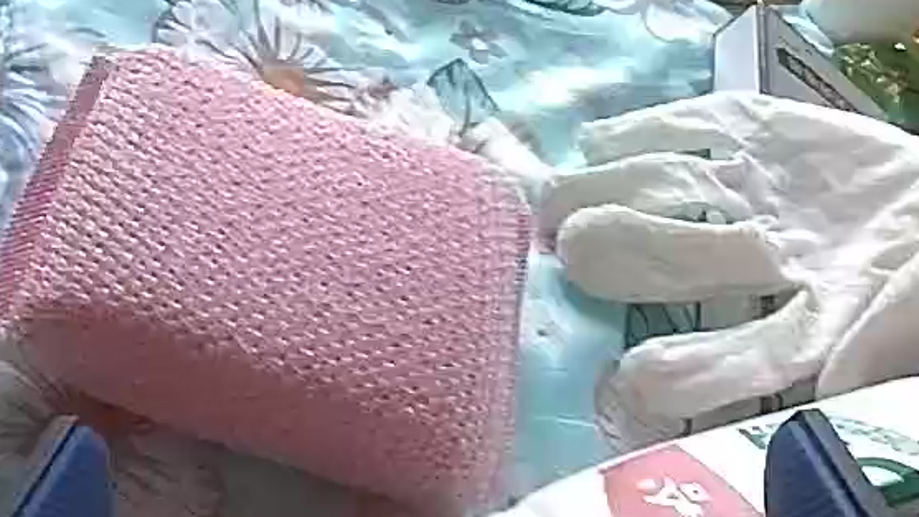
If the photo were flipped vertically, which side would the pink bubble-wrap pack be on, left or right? Left.
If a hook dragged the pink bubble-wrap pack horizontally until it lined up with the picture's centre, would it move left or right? Right.
